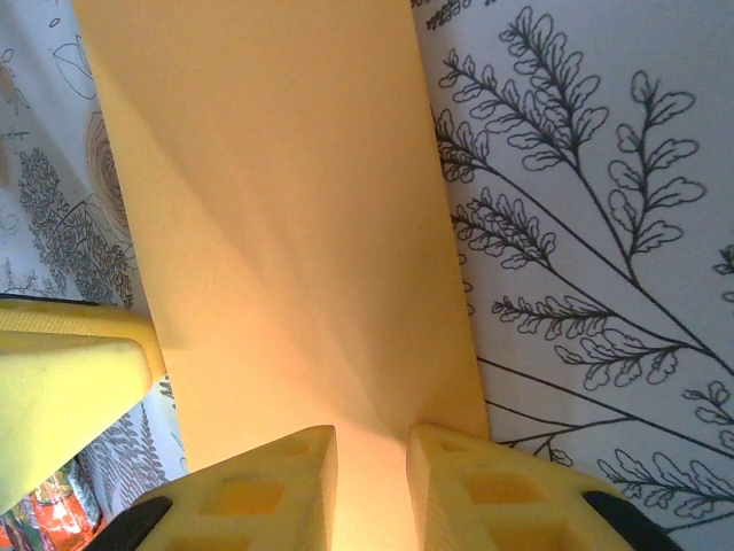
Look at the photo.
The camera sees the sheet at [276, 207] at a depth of four inches.
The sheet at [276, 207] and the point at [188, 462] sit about four inches from each other.
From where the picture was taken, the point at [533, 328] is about three inches away.
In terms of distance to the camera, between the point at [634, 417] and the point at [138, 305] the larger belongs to the point at [138, 305].
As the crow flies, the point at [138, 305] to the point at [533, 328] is five inches.
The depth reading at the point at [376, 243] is three inches.
